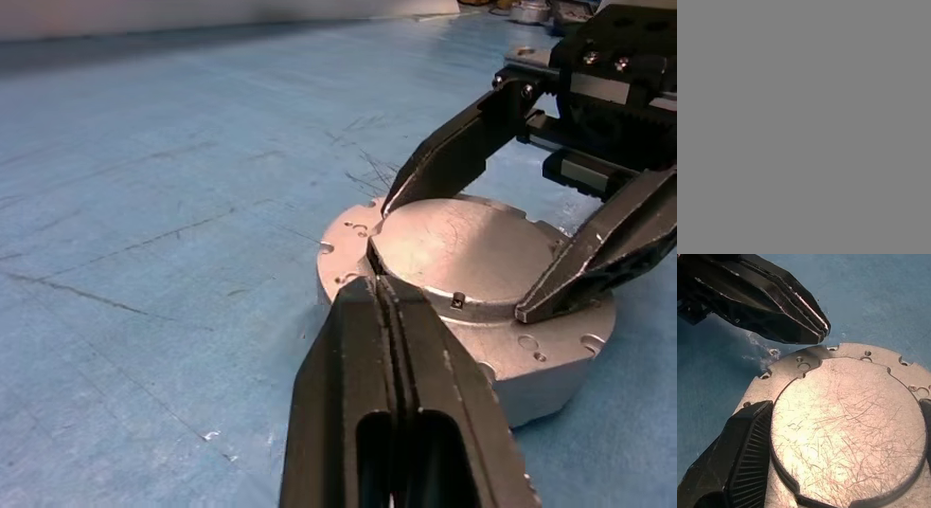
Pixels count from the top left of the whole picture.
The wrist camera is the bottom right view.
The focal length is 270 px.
Prompt: Of the two, the surface at x=731, y=466 and the lid at x=845, y=427, which is closest to the camera?
Response: surface at x=731, y=466

Prompt: Say which is nearer to the lens: the surface at x=801, y=446 or the surface at x=733, y=487.
Response: surface at x=733, y=487

Prompt: How much distance separates the camera from the surface at x=820, y=470? (Unit: m)
Response: 0.086

Prompt: Who's farther from the camera here, the surface at x=862, y=475 or the surface at x=736, y=288?
Response: surface at x=736, y=288

